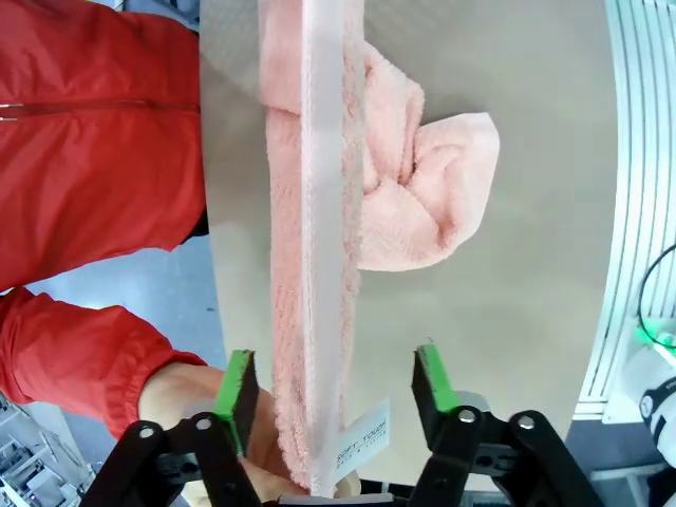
Q: the spot at pixel (407, 196) further than 110 cm from cam
Write 1 for yes and 0 for no.
A: 0
Q: Tell me if the spot at pixel (264, 218) is nearer to the camera than 31 cm. Write 1 for yes and 0 for no.
A: 0
Q: How much distance separates the camera from the spot at pixel (399, 32)? Round it.
A: around 43 cm
Q: Quick one: the spot at pixel (426, 326) or the spot at pixel (230, 298), which is farther out from the camera?
A: the spot at pixel (230, 298)
